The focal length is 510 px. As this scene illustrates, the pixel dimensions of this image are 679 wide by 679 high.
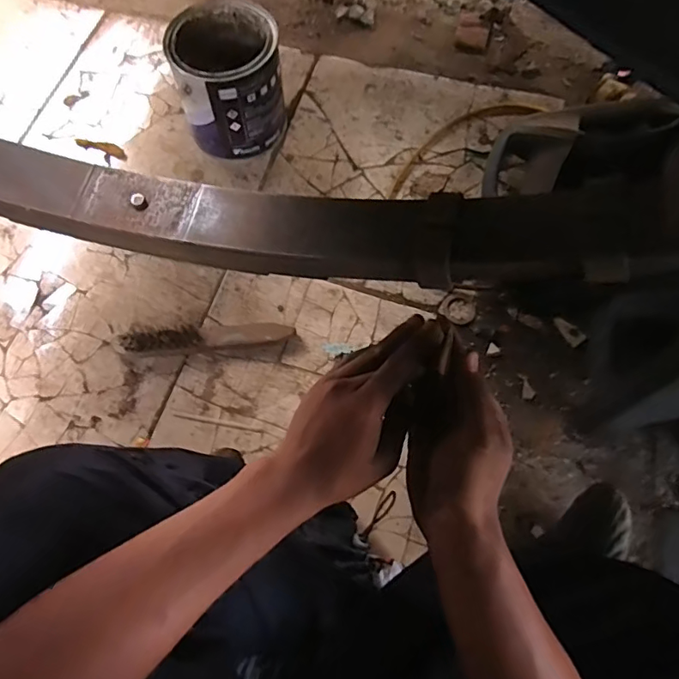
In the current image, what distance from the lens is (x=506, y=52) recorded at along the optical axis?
0.805 meters

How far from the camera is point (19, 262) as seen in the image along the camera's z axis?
68.8cm

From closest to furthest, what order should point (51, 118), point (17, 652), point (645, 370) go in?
point (17, 652)
point (645, 370)
point (51, 118)

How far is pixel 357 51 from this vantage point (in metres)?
0.818

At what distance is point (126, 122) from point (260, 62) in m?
0.282

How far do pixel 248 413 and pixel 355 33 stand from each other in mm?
643

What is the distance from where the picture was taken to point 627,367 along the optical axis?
2.001 feet

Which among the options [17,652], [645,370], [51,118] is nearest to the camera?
[17,652]

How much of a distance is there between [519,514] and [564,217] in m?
0.386

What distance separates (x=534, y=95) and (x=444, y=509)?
0.680m

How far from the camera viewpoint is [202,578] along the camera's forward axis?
350 millimetres

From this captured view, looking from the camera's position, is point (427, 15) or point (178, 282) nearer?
point (178, 282)

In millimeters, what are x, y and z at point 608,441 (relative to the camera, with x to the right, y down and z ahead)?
(324, 123, 648)

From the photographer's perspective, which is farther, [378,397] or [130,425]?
[130,425]

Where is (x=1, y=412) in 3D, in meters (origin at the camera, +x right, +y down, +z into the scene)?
(-0.423, 0.091, 0.622)

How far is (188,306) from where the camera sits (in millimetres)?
679

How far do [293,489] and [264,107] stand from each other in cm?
52.6

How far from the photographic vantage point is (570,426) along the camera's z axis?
2.107 ft

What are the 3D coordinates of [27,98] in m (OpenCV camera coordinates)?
(-0.497, -0.384, 0.778)

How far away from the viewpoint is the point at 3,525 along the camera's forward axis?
0.358 meters

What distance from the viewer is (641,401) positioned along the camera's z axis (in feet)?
1.933

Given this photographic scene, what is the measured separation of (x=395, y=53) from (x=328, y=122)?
0.166 metres

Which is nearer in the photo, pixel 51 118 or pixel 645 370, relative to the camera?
pixel 645 370
